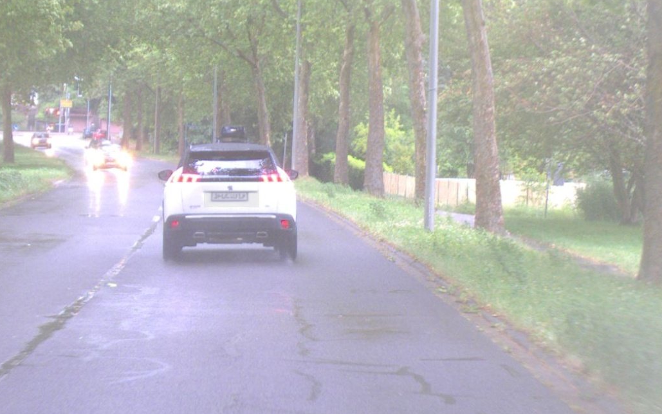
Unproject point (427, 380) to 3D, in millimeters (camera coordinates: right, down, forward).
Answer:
(656, 1167, 15003)

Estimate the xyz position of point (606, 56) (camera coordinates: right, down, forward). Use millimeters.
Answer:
(7821, -4226, 62481)

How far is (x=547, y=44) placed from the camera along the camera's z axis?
211ft

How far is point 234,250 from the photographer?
2819 centimetres

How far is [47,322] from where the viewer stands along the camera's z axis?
63.4 feet

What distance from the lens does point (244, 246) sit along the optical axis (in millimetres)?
27455

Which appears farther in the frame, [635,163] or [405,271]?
[635,163]

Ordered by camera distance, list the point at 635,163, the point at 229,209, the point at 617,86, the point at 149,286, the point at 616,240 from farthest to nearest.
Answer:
the point at 635,163 > the point at 616,240 > the point at 617,86 > the point at 229,209 > the point at 149,286

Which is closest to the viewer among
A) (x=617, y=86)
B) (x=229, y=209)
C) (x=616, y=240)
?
(x=229, y=209)

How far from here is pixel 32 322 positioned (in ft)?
63.3

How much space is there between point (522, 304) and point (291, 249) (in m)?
7.89

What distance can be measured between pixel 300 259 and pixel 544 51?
44603mm

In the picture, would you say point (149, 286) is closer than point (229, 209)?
Yes

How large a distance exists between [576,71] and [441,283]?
3702cm

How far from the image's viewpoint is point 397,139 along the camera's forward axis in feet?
214

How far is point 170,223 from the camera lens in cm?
2764

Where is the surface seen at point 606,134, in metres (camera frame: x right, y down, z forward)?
(8.75, -2.27, 70.00)

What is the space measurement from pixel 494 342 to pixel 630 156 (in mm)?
52724

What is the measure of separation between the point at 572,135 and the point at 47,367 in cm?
5858

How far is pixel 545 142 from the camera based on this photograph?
67940 mm

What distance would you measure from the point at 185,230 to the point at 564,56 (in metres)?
38.1

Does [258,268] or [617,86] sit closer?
[258,268]

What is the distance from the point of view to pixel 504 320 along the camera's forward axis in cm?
2012
